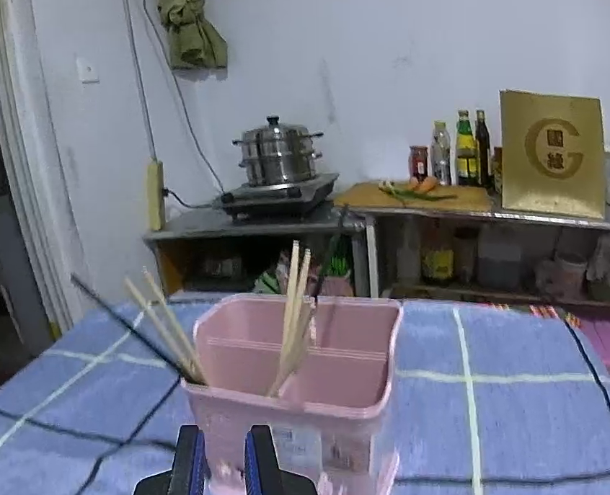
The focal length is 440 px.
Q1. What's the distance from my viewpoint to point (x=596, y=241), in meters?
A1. 1.280

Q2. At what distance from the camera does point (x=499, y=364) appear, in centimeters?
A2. 46.2

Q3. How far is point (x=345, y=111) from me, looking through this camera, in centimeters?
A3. 161.0

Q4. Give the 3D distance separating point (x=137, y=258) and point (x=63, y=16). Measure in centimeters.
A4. 85.9

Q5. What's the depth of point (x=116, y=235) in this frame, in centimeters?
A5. 132.1

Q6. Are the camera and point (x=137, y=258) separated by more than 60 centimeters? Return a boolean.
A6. true

